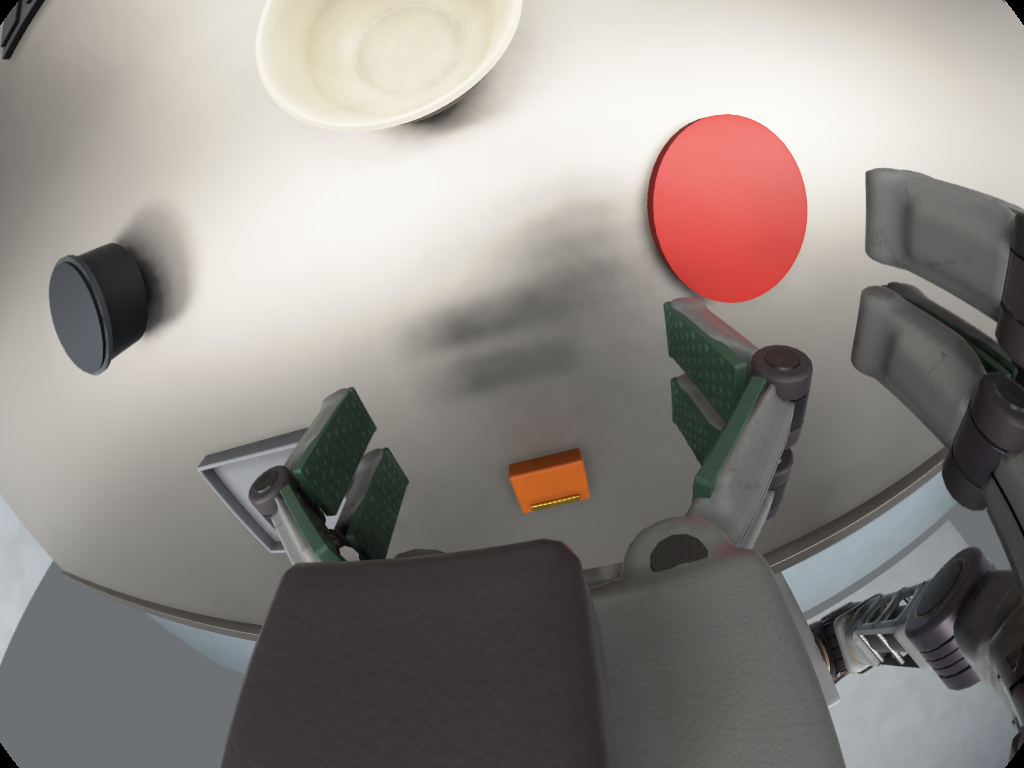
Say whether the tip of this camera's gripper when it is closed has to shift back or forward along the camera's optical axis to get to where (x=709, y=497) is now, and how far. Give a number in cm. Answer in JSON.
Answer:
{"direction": "back", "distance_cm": 8.1}

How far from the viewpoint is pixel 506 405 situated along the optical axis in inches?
8.66

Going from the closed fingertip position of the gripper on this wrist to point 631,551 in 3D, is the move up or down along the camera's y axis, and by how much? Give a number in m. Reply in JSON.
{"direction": "down", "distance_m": 0.016}

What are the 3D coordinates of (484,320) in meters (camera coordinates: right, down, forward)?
(-0.014, -0.033, 0.193)

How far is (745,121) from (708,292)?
97mm

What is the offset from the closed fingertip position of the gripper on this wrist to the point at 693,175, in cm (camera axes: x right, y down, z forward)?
(8.5, -10.8, 1.2)

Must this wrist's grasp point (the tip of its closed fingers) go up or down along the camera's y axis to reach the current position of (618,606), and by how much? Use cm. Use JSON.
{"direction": "down", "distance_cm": 2.0}

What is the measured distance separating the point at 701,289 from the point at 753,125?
0.097 metres

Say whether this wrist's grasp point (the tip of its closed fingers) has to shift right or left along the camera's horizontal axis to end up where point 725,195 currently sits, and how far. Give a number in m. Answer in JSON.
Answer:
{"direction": "right", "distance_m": 0.105}

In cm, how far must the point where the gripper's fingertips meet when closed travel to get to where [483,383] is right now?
7.9

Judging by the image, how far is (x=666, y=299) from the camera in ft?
0.623

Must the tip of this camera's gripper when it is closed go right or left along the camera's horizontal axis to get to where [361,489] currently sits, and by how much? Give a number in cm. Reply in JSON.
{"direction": "left", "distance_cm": 5.7}

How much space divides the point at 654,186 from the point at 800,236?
0.328 ft

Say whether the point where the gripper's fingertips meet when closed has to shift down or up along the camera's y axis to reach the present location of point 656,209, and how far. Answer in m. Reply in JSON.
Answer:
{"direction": "up", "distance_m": 0.091}

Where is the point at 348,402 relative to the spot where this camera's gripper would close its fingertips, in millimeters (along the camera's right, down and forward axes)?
(-60, -1, -11)

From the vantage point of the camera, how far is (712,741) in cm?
2.2

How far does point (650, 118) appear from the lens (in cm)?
14.1

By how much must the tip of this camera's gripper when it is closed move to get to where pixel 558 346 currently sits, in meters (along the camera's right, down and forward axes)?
(0.023, -0.028, 0.066)

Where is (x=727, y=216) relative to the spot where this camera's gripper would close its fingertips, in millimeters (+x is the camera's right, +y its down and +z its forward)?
(108, -93, 22)

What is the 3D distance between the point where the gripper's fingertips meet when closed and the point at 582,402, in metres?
0.094
